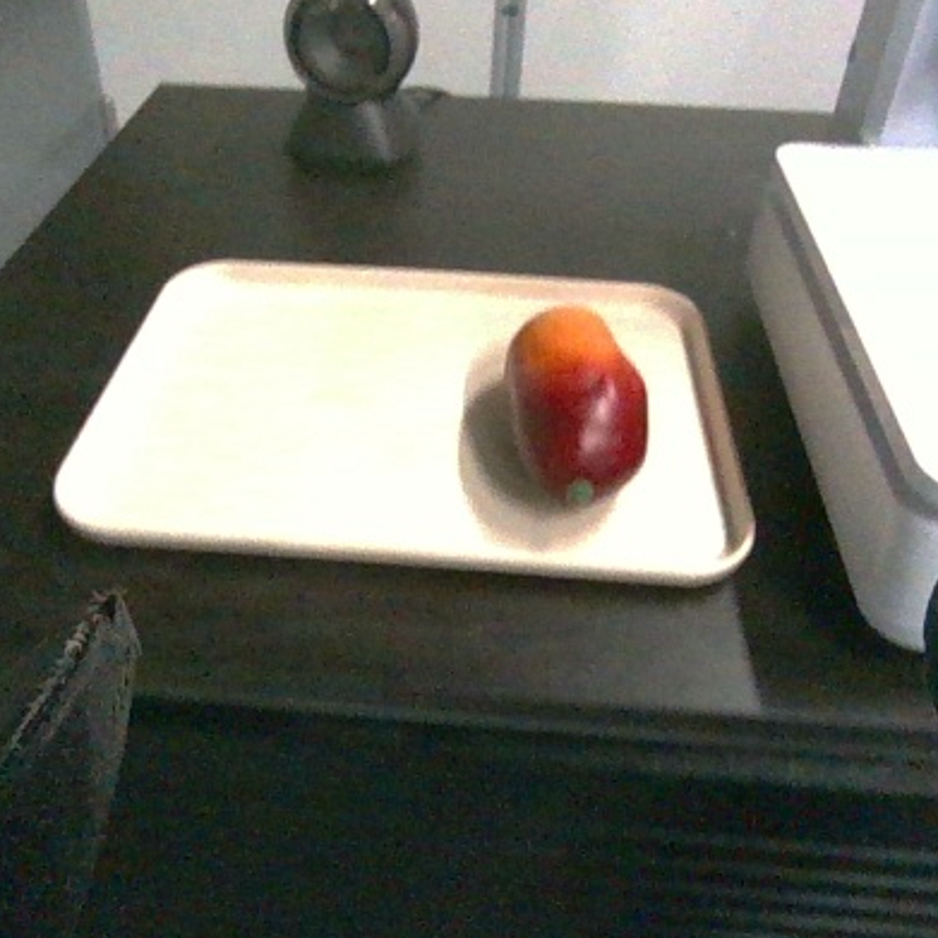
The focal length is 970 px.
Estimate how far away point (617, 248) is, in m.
0.608
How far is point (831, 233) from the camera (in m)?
0.446
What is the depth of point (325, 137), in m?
0.683
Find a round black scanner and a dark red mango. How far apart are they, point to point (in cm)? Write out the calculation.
Round black scanner: at (351, 61), depth ≈ 66.3 cm
Dark red mango: at (574, 401), depth ≈ 40.2 cm
Difference across the image ≈ 26.6 cm
Depth difference = 66.3 − 40.2 = 26.1 cm
Straight-line distance = √(difference across the image² + depth difference²) = √(26.6² + 26.1²) = 37.3 cm
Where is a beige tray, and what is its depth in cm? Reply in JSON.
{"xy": [293, 411], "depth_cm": 47.6}
